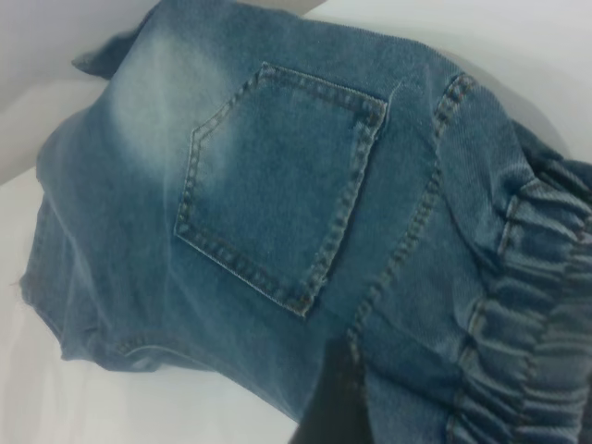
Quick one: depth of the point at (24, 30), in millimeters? 458 millimeters
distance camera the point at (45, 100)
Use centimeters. 56.5 centimeters
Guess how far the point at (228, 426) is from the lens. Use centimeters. 34.3 centimeters
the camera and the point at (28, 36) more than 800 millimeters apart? no
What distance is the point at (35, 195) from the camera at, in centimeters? 61.9 centimeters
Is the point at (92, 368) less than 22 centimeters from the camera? no
